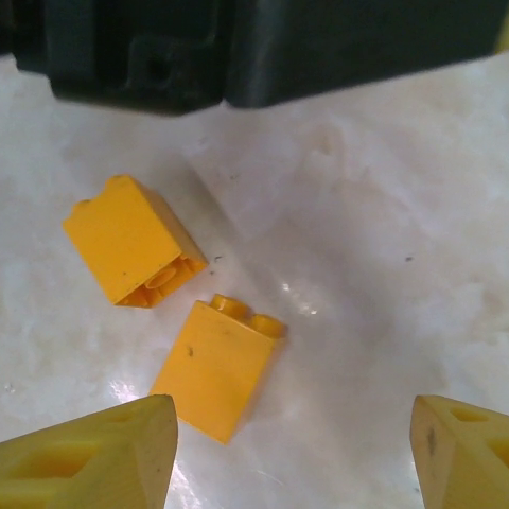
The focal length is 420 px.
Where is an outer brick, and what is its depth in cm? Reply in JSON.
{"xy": [132, 239], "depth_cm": 15.1}
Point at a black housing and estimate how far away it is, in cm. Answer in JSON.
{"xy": [249, 42], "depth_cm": 4.6}
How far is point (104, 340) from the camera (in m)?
0.177
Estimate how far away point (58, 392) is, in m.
0.176
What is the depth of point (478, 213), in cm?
16.9
